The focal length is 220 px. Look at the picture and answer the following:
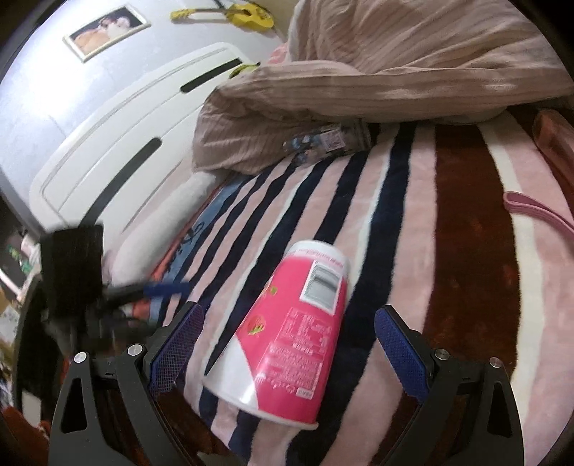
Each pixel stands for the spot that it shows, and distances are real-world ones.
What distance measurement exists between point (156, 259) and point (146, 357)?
0.415 metres

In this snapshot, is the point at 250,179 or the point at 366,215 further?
the point at 250,179

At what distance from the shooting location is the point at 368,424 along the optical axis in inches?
3.87

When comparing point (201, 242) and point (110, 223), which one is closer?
point (201, 242)

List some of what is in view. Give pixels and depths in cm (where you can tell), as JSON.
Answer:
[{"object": "white wardrobe", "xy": [118, 161], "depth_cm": 65.2}, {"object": "yellow toy guitar", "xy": [233, 14]}, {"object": "striped plush blanket", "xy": [423, 222], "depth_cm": 16.4}, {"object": "brownish striped duvet", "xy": [394, 79], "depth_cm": 18.0}, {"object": "clear bottle", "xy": [326, 140]}]

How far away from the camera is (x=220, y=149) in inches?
17.51

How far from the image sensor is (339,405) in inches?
4.68

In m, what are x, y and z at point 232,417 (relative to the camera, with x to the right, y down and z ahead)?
(-0.054, 0.172, 0.164)

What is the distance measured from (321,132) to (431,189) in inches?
8.34

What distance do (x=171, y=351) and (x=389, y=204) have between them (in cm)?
21.8

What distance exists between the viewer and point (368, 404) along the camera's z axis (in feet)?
0.355

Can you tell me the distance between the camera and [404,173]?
0.218m

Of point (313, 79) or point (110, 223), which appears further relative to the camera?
point (110, 223)

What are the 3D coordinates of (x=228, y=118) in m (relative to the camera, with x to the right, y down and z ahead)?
(-0.129, -0.280, 0.421)

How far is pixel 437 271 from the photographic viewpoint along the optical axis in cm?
13.5

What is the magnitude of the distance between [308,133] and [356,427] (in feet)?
1.273

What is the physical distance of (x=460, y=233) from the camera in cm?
13.6

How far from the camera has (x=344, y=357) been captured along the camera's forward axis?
0.472ft
